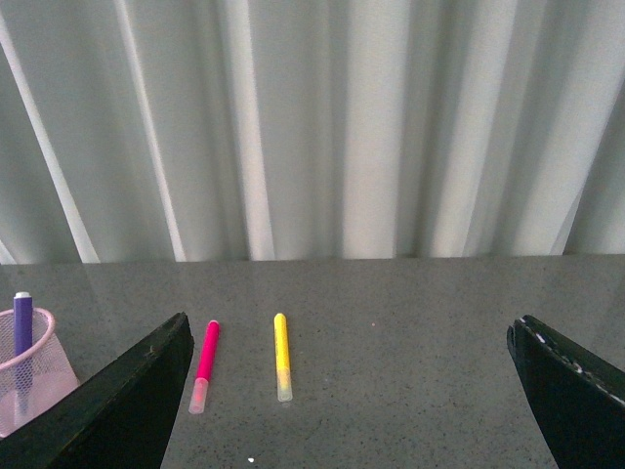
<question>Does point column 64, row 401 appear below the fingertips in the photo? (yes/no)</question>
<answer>Yes.</answer>
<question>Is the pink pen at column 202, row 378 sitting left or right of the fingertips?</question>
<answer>Pretty sure it's left.</answer>
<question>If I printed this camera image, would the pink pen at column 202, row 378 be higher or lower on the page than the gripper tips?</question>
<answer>In the camera image, the pink pen at column 202, row 378 appears lower than the gripper tips.</answer>
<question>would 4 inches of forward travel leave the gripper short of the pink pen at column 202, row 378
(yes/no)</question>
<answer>Yes.</answer>
